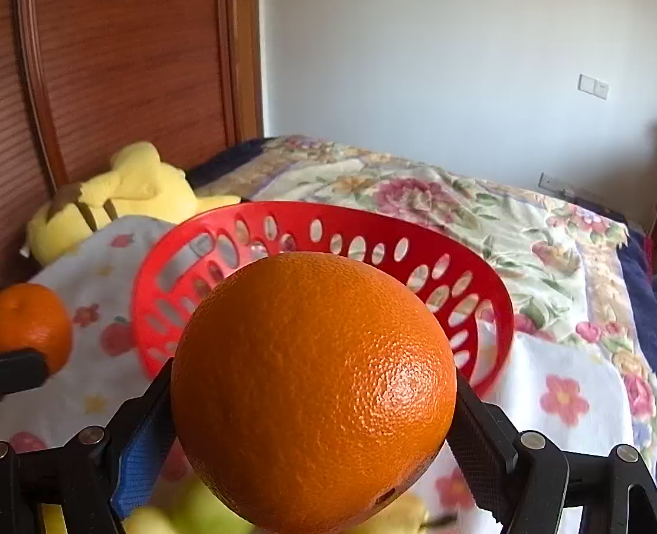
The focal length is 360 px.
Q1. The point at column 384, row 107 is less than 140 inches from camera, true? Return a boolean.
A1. true

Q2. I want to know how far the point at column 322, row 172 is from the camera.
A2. That's 1178 millimeters.

